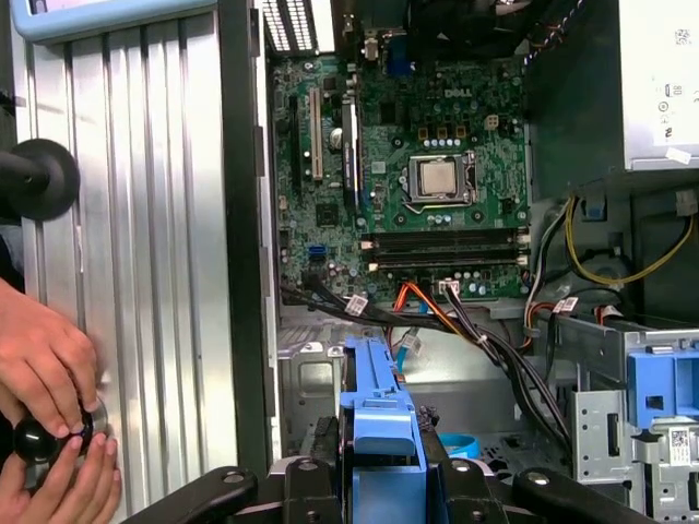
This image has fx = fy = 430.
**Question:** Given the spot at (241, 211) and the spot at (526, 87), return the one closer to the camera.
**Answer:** The spot at (241, 211).

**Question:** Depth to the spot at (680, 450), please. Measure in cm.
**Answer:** Around 27.7 cm.

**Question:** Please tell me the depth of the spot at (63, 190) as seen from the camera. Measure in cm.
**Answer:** Around 43.6 cm.

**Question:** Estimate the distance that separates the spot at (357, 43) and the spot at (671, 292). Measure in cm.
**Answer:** Around 35.5 cm.

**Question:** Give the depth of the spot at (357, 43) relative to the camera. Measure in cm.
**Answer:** Around 39.3 cm.

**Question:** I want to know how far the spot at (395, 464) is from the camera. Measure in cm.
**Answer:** Around 11.9 cm.

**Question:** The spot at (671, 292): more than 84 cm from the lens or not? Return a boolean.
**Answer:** False

